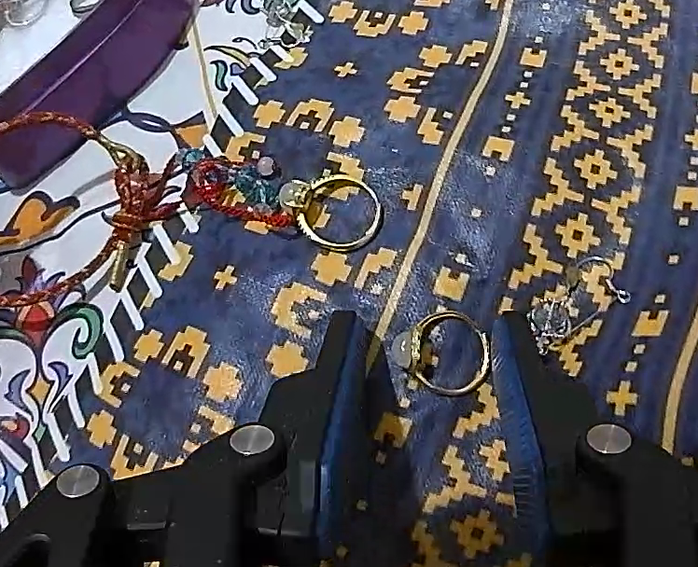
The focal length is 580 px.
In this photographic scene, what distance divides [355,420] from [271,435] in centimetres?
1.9

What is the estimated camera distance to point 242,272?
0.141 m

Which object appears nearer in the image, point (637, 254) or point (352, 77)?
point (637, 254)

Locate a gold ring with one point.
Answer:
(482, 352)

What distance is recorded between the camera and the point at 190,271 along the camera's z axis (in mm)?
146

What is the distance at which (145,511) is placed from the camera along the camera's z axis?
74 millimetres

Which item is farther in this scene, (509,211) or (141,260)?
(141,260)

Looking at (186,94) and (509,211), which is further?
(186,94)

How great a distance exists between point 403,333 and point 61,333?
97 millimetres

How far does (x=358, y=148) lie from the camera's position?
0.146 m

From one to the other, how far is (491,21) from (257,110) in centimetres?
7.4

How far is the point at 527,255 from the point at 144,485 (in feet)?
0.301

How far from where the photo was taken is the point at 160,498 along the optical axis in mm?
77

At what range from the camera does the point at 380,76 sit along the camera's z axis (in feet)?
0.513

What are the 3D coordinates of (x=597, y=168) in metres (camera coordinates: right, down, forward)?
(0.059, -0.027, 0.127)

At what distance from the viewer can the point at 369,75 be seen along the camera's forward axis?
6.21 inches

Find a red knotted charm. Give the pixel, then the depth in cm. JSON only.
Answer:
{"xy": [228, 200], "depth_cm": 15.2}

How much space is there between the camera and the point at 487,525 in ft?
0.348

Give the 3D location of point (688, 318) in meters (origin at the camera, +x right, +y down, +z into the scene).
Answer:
(0.065, 0.009, 0.098)
